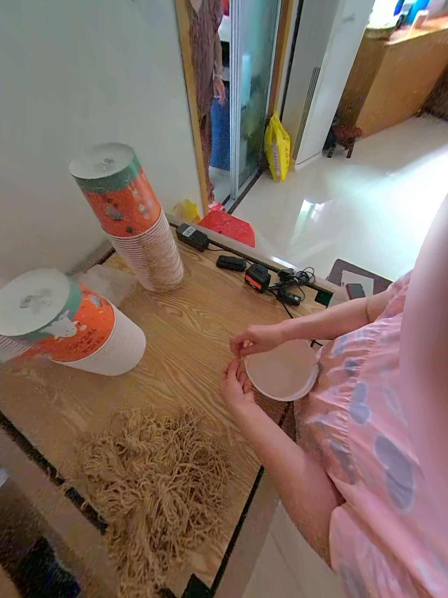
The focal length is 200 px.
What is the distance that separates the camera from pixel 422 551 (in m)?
0.153

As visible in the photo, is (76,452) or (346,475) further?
(76,452)

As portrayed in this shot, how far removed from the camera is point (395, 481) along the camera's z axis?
0.640ft

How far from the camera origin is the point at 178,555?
0.399 m

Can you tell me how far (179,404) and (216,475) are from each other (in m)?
0.177

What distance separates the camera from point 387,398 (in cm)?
24.7

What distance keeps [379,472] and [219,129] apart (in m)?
1.945

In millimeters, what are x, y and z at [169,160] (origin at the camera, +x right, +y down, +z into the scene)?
(-316, -803, 1170)

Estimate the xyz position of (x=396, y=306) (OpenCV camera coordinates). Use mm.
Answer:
(270, 10, 317)

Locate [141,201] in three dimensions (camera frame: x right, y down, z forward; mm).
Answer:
(-182, -216, 448)

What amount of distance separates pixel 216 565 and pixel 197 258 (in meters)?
0.793

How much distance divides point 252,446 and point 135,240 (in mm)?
588

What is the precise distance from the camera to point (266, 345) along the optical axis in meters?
0.446

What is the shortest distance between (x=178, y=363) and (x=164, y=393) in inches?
3.45

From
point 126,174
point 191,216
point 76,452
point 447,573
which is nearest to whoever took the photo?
point 447,573

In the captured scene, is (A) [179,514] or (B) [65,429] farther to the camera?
(B) [65,429]

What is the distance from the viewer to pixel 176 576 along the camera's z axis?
394 millimetres

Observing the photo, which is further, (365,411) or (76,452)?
(76,452)

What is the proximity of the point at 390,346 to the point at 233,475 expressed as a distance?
0.448 metres

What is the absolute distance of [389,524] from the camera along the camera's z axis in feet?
0.602

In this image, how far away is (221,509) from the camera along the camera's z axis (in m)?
0.442

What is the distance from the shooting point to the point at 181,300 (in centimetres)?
70.1

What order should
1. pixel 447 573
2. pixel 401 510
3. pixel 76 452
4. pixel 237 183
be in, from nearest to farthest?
pixel 447 573
pixel 401 510
pixel 76 452
pixel 237 183
